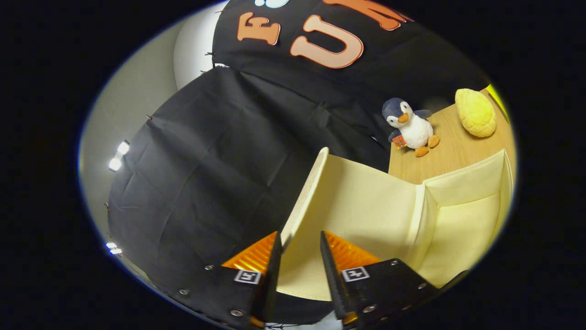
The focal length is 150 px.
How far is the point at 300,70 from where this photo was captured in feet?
2.101

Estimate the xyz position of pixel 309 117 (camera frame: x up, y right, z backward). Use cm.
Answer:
(35.1, 6.5, -81.5)

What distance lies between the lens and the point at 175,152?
0.609 m

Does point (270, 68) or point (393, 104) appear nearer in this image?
point (393, 104)

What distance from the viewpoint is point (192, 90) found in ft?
2.214

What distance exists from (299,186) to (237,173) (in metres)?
0.321

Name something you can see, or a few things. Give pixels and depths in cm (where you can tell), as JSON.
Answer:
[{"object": "plush penguin", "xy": [409, 126], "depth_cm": 35.0}, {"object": "cream fabric storage box", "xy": [462, 220]}, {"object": "wooden tabletop", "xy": [446, 153]}, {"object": "yellow bun-shaped cushion", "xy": [476, 112]}]

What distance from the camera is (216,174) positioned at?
663 mm

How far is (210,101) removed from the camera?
709mm

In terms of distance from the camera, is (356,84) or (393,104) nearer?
(393,104)

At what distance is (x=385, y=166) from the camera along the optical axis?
0.918 m

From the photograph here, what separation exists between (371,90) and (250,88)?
706 millimetres

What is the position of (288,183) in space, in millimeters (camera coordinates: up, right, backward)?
(-74, -50, -757)

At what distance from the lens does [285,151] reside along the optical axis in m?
0.773

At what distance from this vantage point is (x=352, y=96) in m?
0.678

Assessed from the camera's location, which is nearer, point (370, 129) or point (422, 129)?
point (422, 129)

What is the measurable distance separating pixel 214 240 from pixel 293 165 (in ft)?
2.013

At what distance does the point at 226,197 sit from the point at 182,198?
0.818 ft
